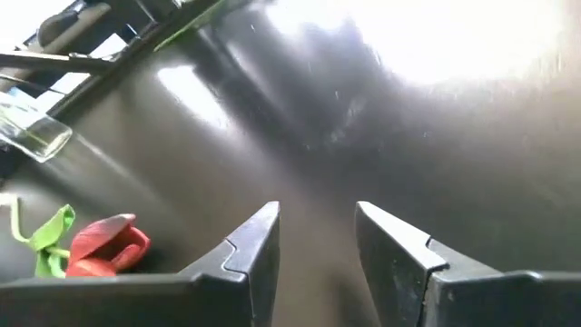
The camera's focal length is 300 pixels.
Query: wrist camera: gripper needs up or down to point at the dark red tulip seen at (110, 245)?
Result: down
Query: If the gripper moves 2 centimeters in the direction it points, is it still short of the dark red tulip seen at (110, 245), or not? True or false?
Result: true
Query: Should the jaws be shifted right to match up with the dark red tulip seen at (110, 245)? True or false?
Result: false
